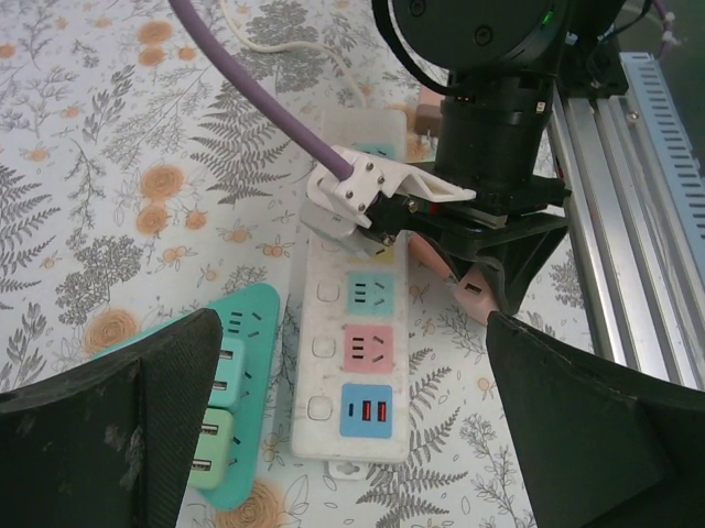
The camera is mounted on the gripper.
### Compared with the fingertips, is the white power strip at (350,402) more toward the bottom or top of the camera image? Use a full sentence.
The white power strip at (350,402) is nearer the bottom of the camera image than the fingertips.

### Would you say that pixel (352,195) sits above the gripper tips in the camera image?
Yes.

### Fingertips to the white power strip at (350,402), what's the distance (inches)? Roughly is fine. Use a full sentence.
The straight-line distance between the gripper tips and the white power strip at (350,402) is 6 in.

